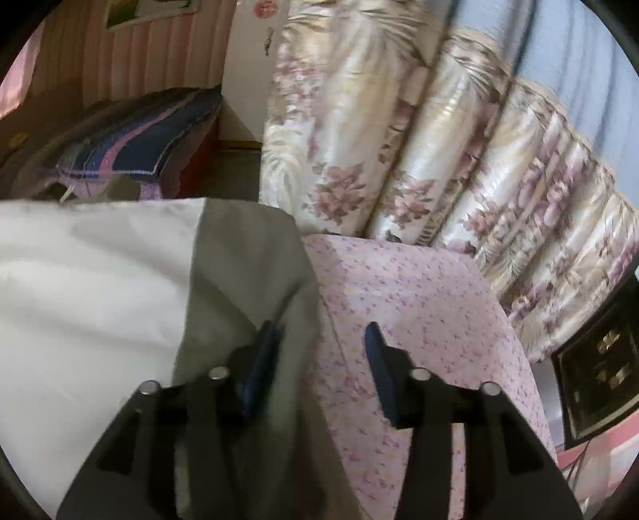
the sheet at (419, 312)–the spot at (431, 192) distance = 119 mm.
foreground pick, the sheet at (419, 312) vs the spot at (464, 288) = The sheet at (419, 312).
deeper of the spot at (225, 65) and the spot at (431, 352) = The spot at (225, 65).
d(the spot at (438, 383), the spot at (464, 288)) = 199 mm.
